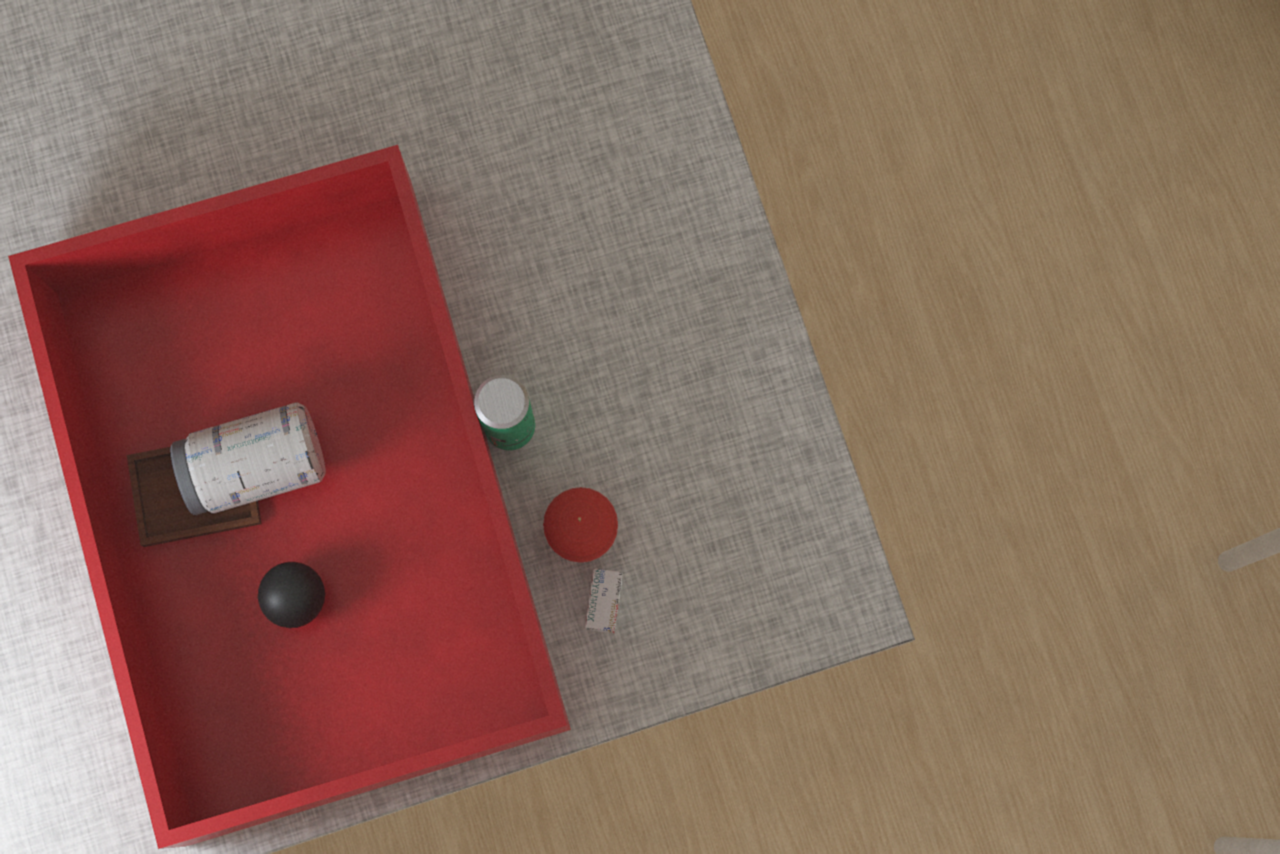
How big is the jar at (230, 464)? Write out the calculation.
True size ≈ 14.3 cm
Edge pixels: (177, 480), (317, 439)
Size in the image = √((317 − 177)² + (480 − 439)²) = 146 px
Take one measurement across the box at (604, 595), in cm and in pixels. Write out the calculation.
True size ≈ 6.1 cm
Edge pixels: (599, 630), (608, 570)
Size in the image = √((608 − 599)² + (630 − 570)²) = 61 px
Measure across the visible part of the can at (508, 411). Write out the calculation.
True size ≈ 5.1 cm
Edge pixels: (480, 421), (530, 404)
Size in the image = √((530 − 480)² + (421 − 404)²) = 53 px
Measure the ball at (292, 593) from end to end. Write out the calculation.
True size ≈ 6.5 cm
Edge pixels: (267, 618), (315, 571)
Size in the image = √((315 − 267)² + (618 − 571)²) = 67 px
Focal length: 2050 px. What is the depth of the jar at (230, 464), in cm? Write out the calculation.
Depth = focal length × true size ÷ size in the image = 2050 × 14.3 ÷ 146 = 200.8 cm
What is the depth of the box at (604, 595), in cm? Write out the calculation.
Depth = focal length × true size ÷ size in the image = 2050 × 6.1 ÷ 61 = 205.0 cm
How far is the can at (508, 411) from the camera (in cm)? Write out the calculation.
Depth = focal length × true size ÷ size in the image = 2050 × 5.1 ÷ 53 = 197.3 cm
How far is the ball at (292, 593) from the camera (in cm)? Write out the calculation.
Depth = focal length × true size ÷ size in the image = 2050 × 6.5 ÷ 67 = 198.9 cm
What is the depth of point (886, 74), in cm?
290.4
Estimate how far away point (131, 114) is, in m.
2.182
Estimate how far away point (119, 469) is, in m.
2.110
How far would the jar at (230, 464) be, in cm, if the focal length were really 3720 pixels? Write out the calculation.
Depth = focal length × true size ÷ size in the image = 3720 × 14.3 ÷ 146 = 364.4 cm
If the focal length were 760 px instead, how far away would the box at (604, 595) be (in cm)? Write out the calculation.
Depth = focal length × true size ÷ size in the image = 760 × 6.1 ÷ 61 = 76.0 cm
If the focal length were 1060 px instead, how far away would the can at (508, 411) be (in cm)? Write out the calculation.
Depth = focal length × true size ÷ size in the image = 1060 × 5.1 ÷ 53 = 102.0 cm
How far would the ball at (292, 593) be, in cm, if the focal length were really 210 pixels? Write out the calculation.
Depth = focal length × true size ÷ size in the image = 210 × 6.5 ÷ 67 = 20.4 cm
